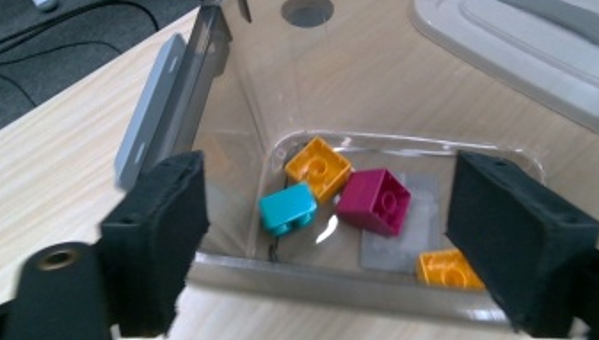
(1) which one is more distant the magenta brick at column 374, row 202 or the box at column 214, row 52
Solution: the magenta brick
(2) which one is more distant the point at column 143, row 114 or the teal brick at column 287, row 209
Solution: the teal brick at column 287, row 209
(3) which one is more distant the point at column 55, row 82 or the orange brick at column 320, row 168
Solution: the point at column 55, row 82
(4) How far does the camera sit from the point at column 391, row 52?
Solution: approx. 22.8 centimetres
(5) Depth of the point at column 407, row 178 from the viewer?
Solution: approx. 27.7 centimetres
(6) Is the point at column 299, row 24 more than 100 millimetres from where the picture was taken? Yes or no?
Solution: yes
